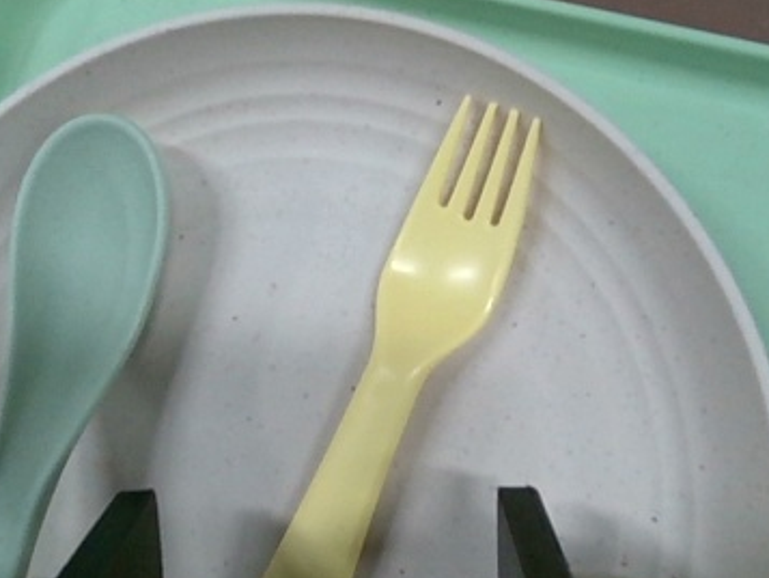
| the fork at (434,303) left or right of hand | right |
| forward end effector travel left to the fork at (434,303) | 0.012 m |
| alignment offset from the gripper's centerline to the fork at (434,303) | right 0.021 m, up 0.044 m |
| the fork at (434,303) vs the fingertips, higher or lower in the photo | higher |
